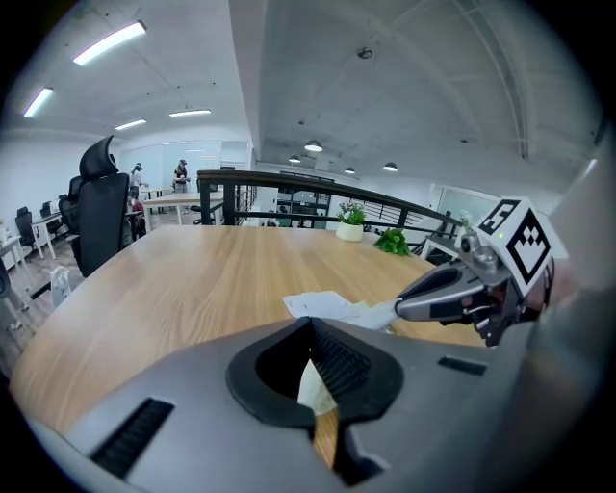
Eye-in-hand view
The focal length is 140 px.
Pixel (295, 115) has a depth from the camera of 3.43 m.
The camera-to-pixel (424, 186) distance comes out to 4.15 m.
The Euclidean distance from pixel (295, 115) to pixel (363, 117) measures 1.97 m.
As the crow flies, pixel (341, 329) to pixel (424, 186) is 6.23 m.
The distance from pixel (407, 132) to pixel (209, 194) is 5.37 m.
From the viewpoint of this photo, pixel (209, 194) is 0.74 m away.
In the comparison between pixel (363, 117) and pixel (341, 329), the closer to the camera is pixel (341, 329).
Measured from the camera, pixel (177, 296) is 0.22 m away.
